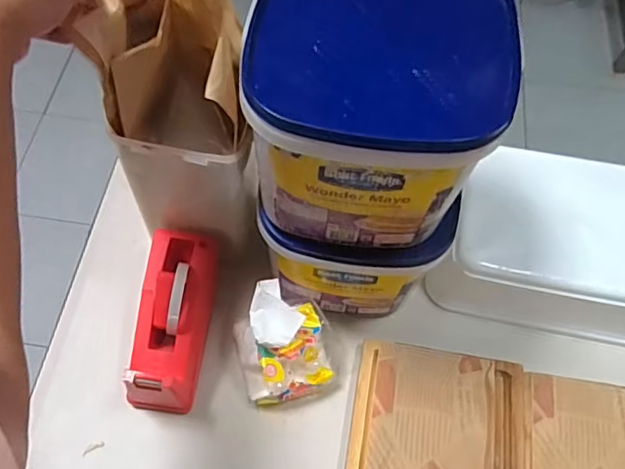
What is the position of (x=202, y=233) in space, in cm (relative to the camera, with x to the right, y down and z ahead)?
(-13.7, 0.1, 65.9)

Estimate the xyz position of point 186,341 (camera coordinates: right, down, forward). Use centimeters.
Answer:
(-14.8, 12.6, 60.6)

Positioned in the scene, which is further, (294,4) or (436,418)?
(436,418)

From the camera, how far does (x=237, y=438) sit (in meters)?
0.616

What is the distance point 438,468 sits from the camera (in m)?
0.590

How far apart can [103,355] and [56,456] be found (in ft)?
0.436

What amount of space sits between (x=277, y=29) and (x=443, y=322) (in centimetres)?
45.8

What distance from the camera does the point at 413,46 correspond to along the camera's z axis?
473 mm

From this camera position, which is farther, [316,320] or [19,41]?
[316,320]

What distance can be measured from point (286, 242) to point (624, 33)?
2.322 m

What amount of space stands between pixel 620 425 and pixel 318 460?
35.8 cm

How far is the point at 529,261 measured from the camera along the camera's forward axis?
0.661m

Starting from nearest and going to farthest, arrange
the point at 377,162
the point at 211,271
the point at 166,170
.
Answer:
1. the point at 377,162
2. the point at 166,170
3. the point at 211,271

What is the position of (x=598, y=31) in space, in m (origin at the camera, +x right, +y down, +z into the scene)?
(1.129, -0.788, 2.347)

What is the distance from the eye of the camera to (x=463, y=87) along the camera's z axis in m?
0.442

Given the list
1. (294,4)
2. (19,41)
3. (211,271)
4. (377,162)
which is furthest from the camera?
(211,271)

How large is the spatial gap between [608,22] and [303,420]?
2.393 metres

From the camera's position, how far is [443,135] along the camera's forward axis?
412 mm

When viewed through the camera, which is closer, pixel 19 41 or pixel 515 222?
pixel 19 41

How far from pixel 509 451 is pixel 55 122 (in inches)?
64.55

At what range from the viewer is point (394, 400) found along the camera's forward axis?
63.0 cm

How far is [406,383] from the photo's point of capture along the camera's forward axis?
2.107ft

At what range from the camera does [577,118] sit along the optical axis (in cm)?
216.6
